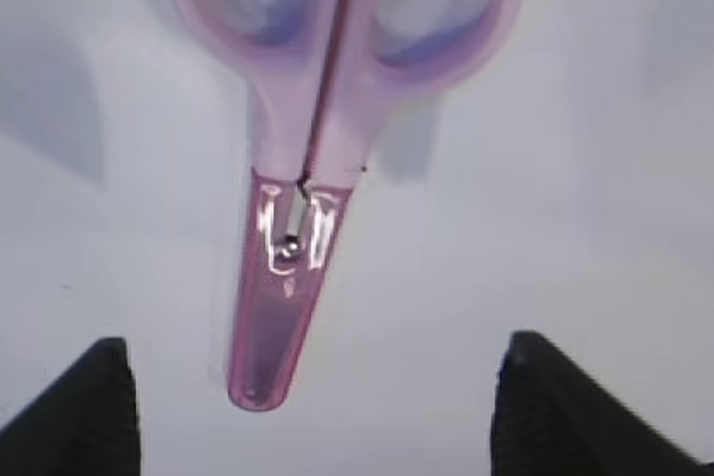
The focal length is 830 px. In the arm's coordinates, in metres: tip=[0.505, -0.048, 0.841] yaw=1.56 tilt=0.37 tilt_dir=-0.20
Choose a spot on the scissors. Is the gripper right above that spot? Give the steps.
Scissors: at (325, 89)
Spot straight below the gripper: (323, 180)
Offset right in the image ≈ 0.001 m
Offset up in the image ≈ 0.017 m
Image right, in the arm's axes = (cos(yaw), sin(yaw)) = (cos(1.56), sin(1.56)) = (0.011, 1.000)
Image up, in the arm's axes = (-sin(yaw), cos(yaw)) = (-1.000, 0.011)
Move = offset right * image right + offset up * image up = 0.001 * (0.011, 1.000) + 0.017 * (-1.000, 0.011) = (-0.017, 0.001) m
Target = tip + move = (0.505, -0.048) + (-0.017, 0.001) = (0.488, -0.047) m
Distance to move = sqrt((-0.017)^2 + 0.001^2) = 0.017 m
Lined up (within 0.02 m)? 0.017 < 0.02, so yes
